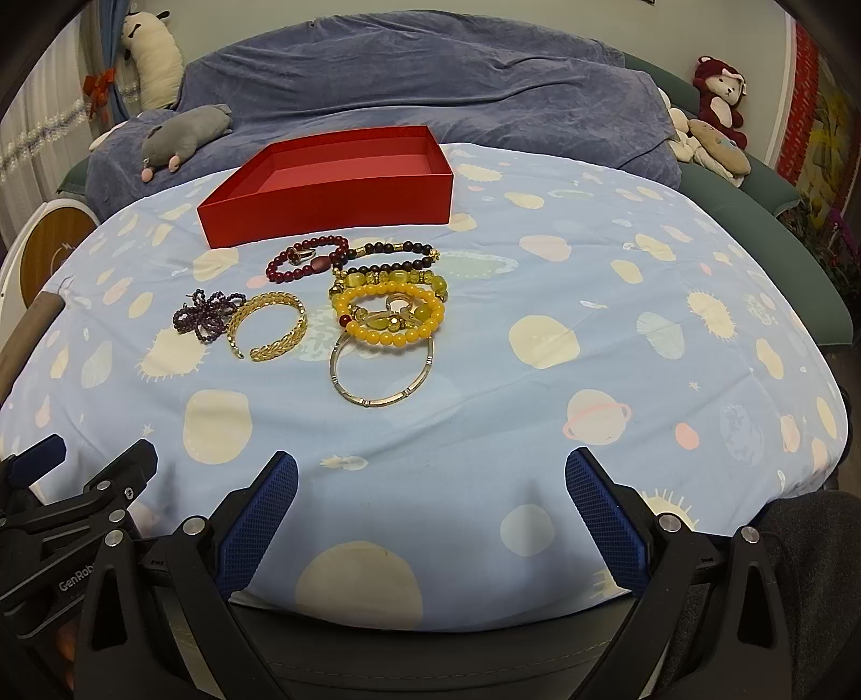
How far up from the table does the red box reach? around 4.8 cm
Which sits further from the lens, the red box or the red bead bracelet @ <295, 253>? the red box
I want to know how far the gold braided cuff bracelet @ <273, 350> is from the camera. around 18.3 cm
